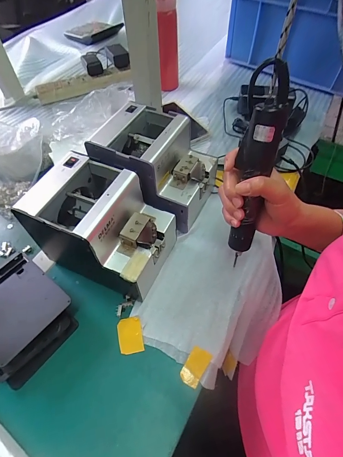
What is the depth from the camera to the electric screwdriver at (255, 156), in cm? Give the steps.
Edges: (273, 57), (236, 256)
True span parallel to the image plane ≈ 25.3 cm
Span in the image = √((273 - 236)² + (256 - 57)²) = 202 px
Focal length ≈ 280 px
Depth = focal length × true span / span in the image = 280 × 25.3 / 202 = 35.1 cm
